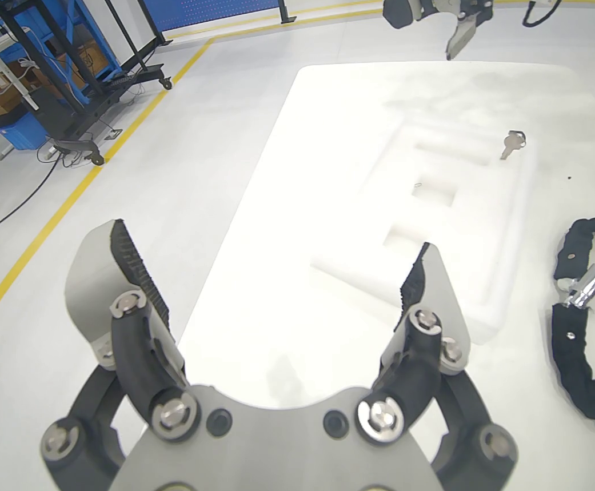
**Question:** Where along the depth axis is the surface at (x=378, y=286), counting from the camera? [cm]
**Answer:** 30.2 cm

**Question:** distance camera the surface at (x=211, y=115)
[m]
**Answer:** 1.806 m

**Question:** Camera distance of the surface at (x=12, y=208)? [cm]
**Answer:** 160.2 cm

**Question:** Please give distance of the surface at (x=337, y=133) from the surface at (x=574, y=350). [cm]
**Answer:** 42.7 cm

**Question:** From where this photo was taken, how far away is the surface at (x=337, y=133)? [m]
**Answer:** 0.493 m

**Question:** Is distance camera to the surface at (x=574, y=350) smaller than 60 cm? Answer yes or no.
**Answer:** Yes

